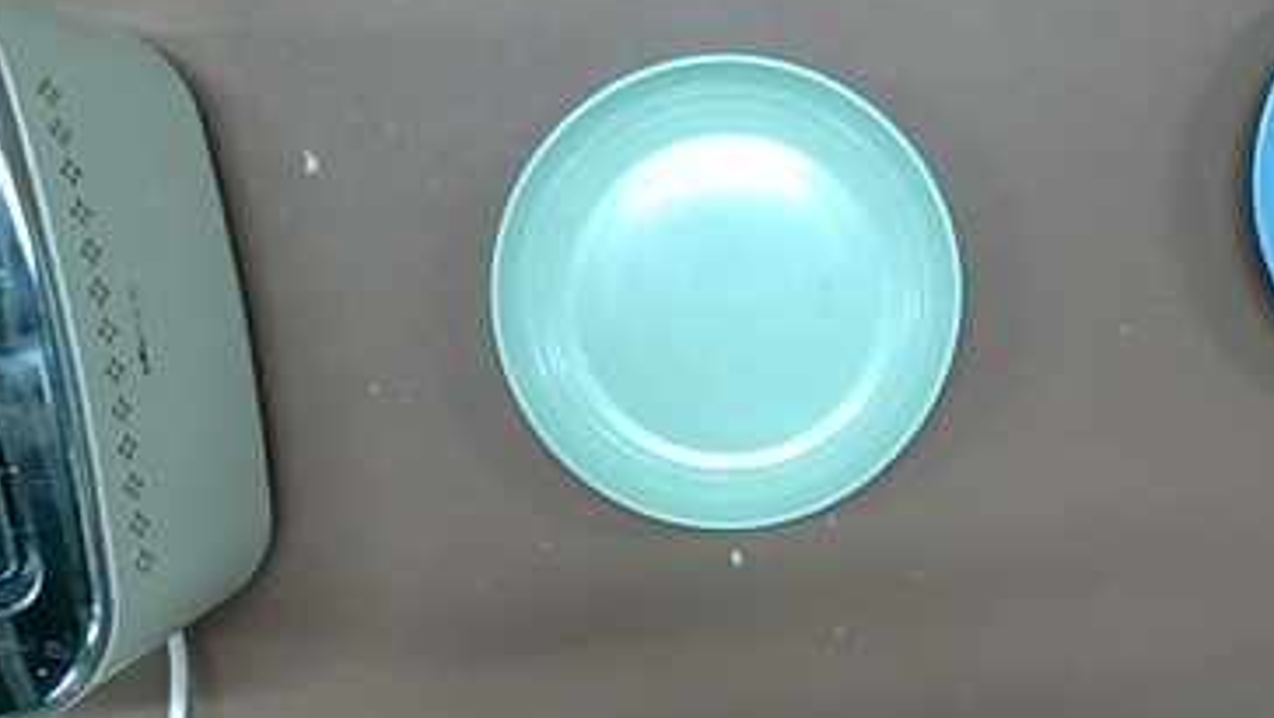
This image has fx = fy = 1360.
Direction check: does moving the toaster at pixel (134, 316) to the pale-green plate at pixel (722, 288) mean going left or right in the image?
right
Does the pale-green plate at pixel (722, 288) measure wider than 25 cm?
nope
